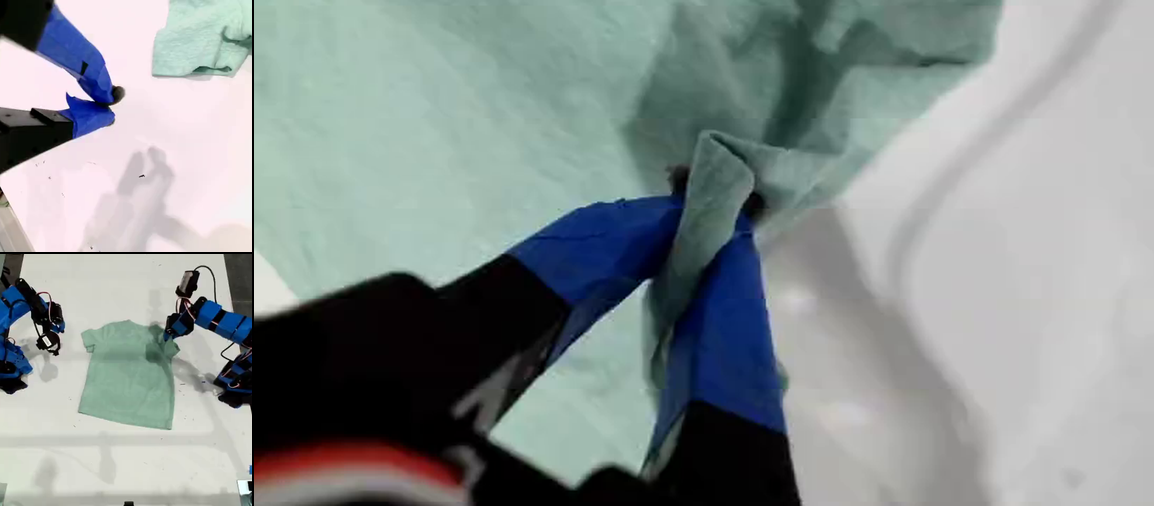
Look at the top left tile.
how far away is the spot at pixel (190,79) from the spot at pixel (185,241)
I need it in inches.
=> About 5.2 inches.
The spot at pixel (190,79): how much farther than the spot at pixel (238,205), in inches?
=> About 1.7 inches.
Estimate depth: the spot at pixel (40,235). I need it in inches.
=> About 9.8 inches.
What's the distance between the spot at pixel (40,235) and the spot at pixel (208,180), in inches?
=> About 7.6 inches.
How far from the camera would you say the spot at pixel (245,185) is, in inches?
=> About 5.7 inches.
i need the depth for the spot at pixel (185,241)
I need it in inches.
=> About 6.2 inches.
